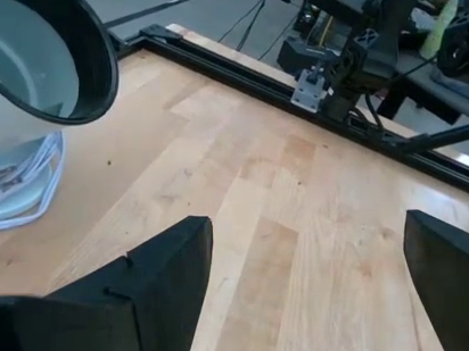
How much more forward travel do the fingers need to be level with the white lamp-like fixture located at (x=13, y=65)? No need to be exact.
Approximately 0.21 m.

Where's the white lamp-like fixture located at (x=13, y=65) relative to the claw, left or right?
Left.

